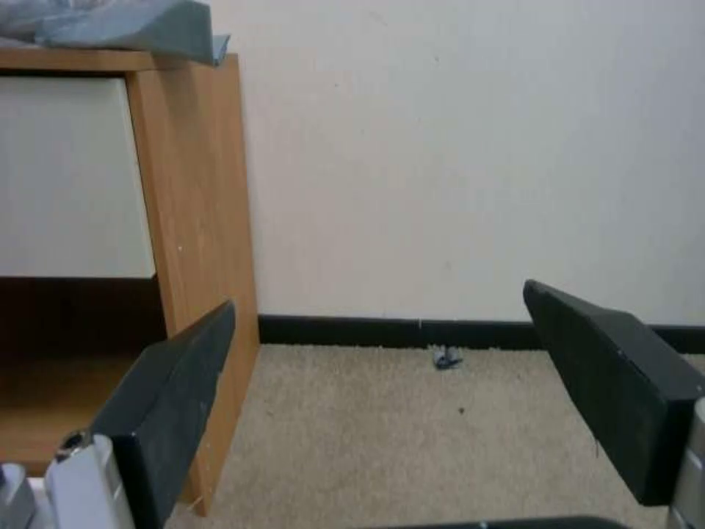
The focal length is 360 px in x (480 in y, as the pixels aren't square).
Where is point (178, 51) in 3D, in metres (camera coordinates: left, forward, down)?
(0.171, 0.348, -0.159)

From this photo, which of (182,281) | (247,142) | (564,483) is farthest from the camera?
(247,142)

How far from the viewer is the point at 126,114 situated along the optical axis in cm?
33.0

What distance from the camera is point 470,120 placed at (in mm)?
643

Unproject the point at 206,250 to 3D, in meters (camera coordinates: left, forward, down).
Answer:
(0.201, 0.492, -0.017)

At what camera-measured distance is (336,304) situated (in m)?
0.775

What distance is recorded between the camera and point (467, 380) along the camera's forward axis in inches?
28.44

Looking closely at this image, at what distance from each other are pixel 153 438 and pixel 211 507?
0.522m

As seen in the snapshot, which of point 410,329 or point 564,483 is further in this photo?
point 410,329

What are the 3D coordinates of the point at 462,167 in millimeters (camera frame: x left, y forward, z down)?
(-205, 670, -141)

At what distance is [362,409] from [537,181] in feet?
1.510

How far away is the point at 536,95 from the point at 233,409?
26.31 inches

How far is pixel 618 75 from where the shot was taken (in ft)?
2.004

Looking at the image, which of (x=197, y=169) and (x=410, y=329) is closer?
(x=197, y=169)

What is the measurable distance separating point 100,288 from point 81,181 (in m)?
0.484

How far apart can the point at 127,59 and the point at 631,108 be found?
30.16 inches

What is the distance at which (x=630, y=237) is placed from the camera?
0.708 meters

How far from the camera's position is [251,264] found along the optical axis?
27.94 inches

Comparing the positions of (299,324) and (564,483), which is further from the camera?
(299,324)

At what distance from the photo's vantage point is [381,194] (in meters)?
0.692

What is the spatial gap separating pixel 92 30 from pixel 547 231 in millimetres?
745

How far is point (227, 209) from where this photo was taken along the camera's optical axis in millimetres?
568

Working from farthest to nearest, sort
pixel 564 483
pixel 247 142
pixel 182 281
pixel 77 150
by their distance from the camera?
pixel 247 142 > pixel 564 483 > pixel 182 281 > pixel 77 150
